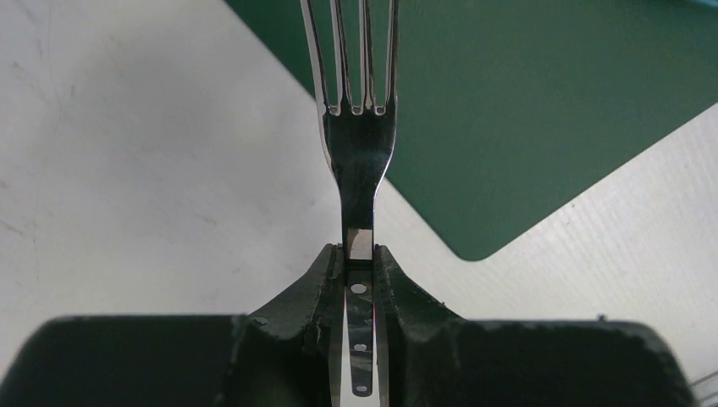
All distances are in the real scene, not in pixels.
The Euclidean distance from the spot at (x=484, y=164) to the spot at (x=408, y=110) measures 5.0 cm.
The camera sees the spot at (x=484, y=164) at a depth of 18.9 cm.
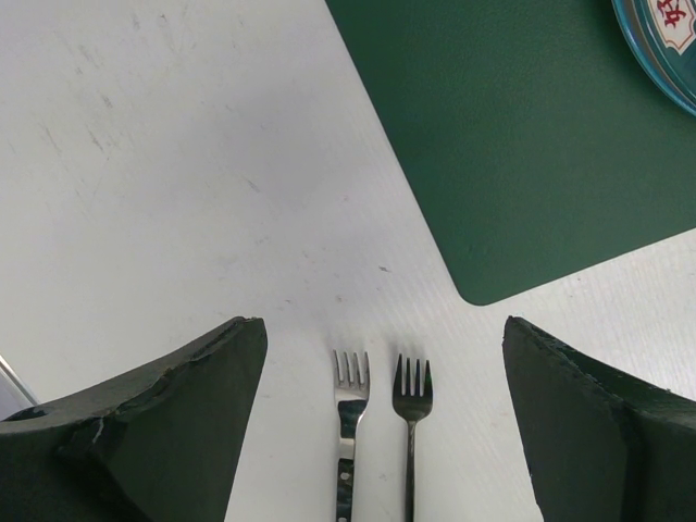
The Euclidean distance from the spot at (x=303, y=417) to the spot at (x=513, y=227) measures 19.7 cm.
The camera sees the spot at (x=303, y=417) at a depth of 34.0 cm.
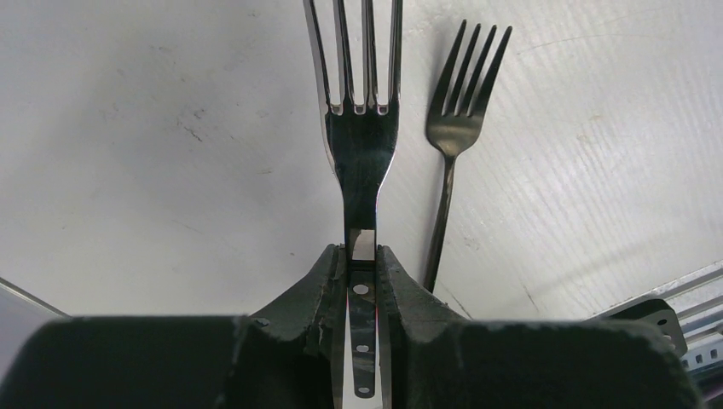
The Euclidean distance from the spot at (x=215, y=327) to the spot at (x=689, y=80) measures 22.9 cm.
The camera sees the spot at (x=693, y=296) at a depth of 25.8 cm.
